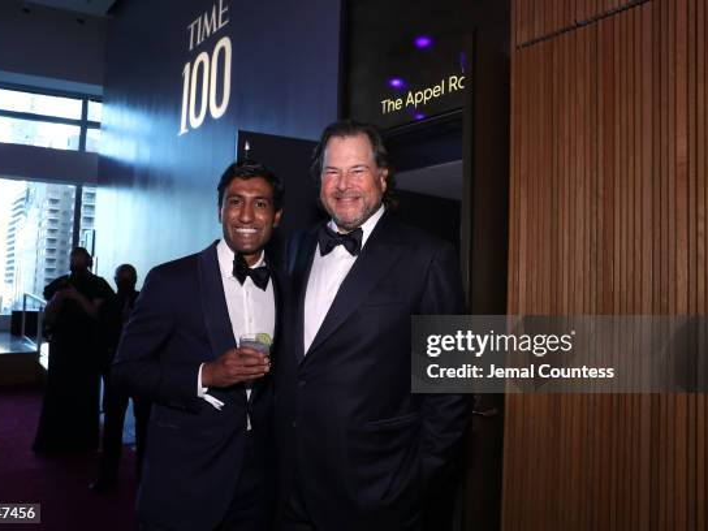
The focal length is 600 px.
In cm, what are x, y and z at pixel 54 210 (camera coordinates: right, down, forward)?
(-597, -110, 1186)

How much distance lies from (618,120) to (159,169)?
229 inches

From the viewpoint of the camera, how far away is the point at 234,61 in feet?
16.5

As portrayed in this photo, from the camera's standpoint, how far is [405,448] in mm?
1655

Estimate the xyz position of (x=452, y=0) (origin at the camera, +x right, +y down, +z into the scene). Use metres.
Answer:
(0.49, -1.31, 3.01)

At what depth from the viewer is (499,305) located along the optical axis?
241 cm

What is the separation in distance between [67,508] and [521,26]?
13.5 feet

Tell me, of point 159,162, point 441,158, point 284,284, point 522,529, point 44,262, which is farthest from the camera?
point 44,262

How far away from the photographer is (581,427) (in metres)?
2.11

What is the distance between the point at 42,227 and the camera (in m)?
12.0

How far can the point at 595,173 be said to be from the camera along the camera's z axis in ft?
6.83

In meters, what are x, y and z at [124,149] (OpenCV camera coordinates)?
(-3.37, -1.71, 8.78)

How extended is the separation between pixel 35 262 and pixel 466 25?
455 inches

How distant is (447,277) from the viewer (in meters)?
1.70

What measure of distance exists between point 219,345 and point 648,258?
1360mm

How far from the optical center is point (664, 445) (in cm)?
189

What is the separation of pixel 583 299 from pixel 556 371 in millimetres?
277

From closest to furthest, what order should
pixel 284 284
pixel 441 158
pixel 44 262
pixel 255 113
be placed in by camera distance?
pixel 284 284 → pixel 441 158 → pixel 255 113 → pixel 44 262

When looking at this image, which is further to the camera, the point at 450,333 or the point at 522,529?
the point at 522,529

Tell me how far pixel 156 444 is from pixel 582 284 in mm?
1494

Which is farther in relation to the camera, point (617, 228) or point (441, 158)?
point (441, 158)

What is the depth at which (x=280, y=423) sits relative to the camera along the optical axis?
1751 millimetres
